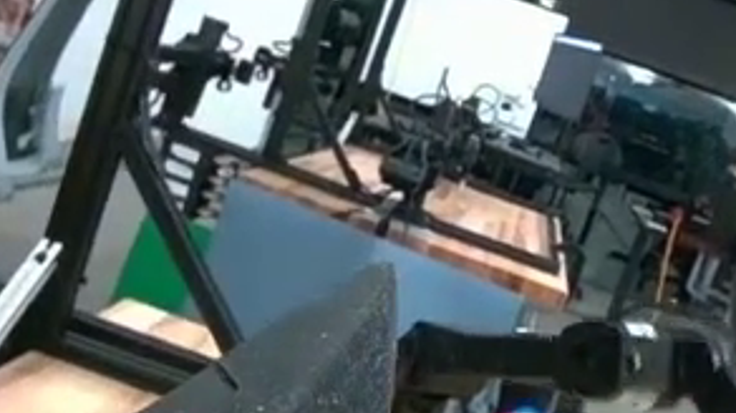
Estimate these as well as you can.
is the spot at (530, 119) nearer to camera compared to the spot at (457, 258)
True or false? False.
is the spot at (485, 44) nearer to camera compared to the office chair at (23, 96)
True or false? False.
is the spot at (510, 366) nearer to camera compared to the spot at (573, 1)
True or false? True.
is the spot at (223, 162) nearer to camera compared to the spot at (248, 373)
True or false? False.
How far are the spot at (485, 44) and the office chair at (23, 96) from each other? Tell me briefly. ~260 centimetres
Determine the distance from the spot at (573, 1) to the spot at (530, 119). Tell me briefly. Somewhere around 79 centimetres.
